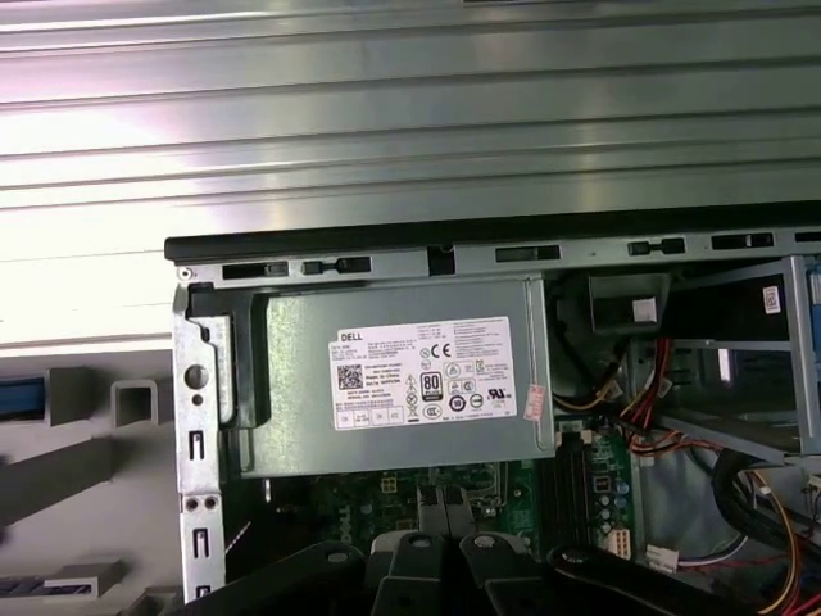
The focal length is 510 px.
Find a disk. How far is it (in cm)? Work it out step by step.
Location: (19, 399)
Edges: (22, 380), (23, 420)
Size in pixels = sqrt((23 - 22)^2 + (420 - 380)^2) = 40 px
Real size ≈ 2.5 cm
Distance from the camera = focal length * real size / size in pixels = 510 * 2.5 / 40 = 31.9 cm
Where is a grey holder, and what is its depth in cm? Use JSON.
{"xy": [130, 402], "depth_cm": 33.5}
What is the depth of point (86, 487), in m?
0.336
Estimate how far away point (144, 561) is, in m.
0.359
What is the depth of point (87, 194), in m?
0.376
